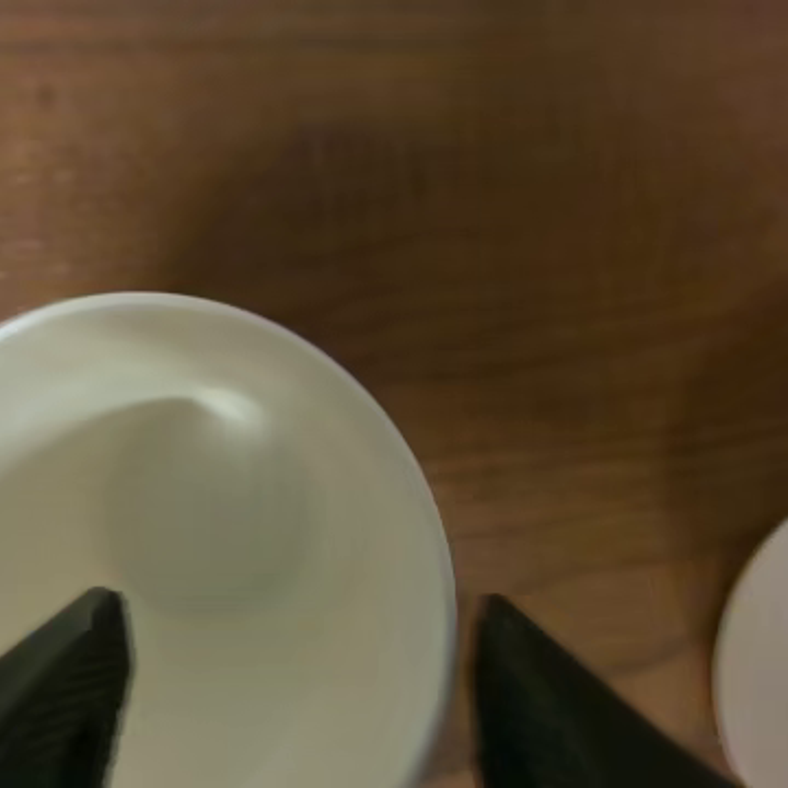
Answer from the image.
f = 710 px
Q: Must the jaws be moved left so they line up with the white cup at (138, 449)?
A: Yes.
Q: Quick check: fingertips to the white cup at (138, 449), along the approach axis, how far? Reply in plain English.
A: Depth-wise, along the approach, the white cup at (138, 449) lies in front of the fingers by 2.9in.
